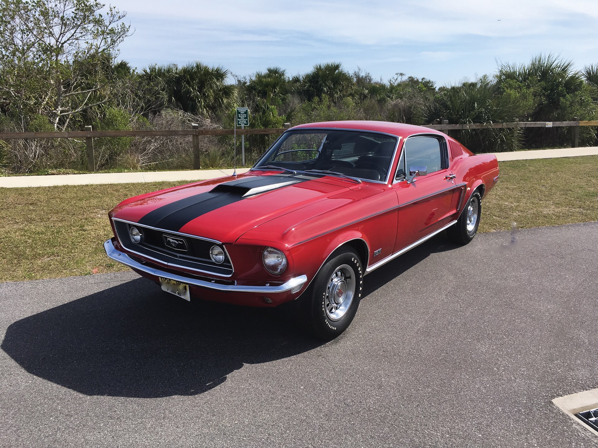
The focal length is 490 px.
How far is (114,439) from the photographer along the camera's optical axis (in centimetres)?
256

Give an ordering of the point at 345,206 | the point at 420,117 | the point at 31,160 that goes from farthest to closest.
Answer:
the point at 420,117 → the point at 31,160 → the point at 345,206

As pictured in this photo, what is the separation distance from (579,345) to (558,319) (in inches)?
17.3

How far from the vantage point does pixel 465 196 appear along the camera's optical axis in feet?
18.7

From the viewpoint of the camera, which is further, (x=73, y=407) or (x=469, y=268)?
(x=469, y=268)

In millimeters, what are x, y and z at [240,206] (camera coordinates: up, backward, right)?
(133, -3631, -431)

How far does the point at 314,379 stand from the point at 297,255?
801 millimetres

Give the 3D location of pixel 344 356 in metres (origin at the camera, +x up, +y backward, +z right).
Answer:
(-0.93, -3.44, 0.32)

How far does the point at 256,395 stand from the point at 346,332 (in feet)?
3.49

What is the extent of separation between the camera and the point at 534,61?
2105 cm

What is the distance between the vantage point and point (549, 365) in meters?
3.31

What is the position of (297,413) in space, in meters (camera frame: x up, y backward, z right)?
(-1.08, -2.79, -0.01)

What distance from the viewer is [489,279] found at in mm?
4992

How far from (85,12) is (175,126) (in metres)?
4.12

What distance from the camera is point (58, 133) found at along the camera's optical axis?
11.4m

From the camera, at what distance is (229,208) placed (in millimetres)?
3584

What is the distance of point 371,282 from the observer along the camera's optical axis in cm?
488

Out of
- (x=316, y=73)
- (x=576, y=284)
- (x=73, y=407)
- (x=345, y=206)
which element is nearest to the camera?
(x=73, y=407)

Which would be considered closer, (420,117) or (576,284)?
(576,284)

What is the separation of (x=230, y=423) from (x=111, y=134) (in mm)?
10577

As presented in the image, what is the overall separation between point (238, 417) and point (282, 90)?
22.5 meters

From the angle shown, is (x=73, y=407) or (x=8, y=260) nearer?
(x=73, y=407)

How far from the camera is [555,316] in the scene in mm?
4066
